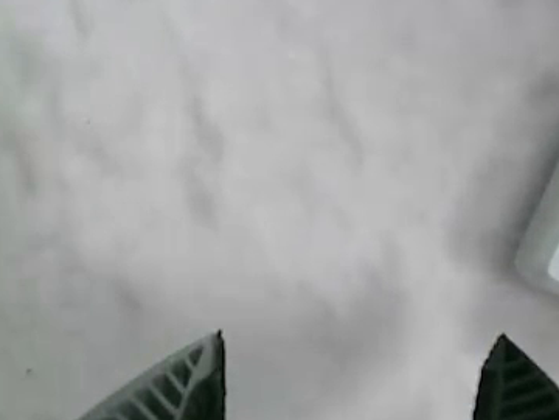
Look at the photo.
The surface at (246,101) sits 155 mm from the camera.
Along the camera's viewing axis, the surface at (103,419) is 102 mm out.
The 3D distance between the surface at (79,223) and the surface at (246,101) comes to 48 mm.
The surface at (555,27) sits 143 mm from the camera.
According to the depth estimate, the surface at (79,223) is 162 mm from the camera.
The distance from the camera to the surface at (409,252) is 147 mm.
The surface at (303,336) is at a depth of 151 mm.
